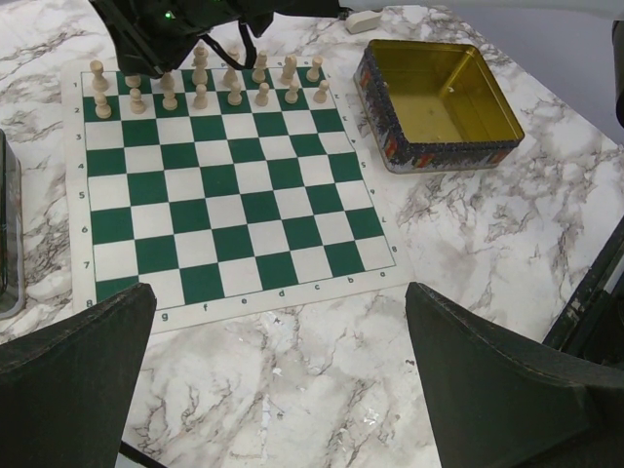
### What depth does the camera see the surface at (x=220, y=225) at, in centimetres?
43.0 centimetres

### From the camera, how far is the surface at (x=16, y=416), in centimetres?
7.4 centimetres

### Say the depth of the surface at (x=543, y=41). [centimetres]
68.6 centimetres

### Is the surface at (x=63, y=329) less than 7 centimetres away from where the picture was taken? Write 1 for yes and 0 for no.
0

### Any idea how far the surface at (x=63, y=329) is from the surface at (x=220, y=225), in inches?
13.2 inches

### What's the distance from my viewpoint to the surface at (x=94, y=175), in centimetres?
42.0 centimetres

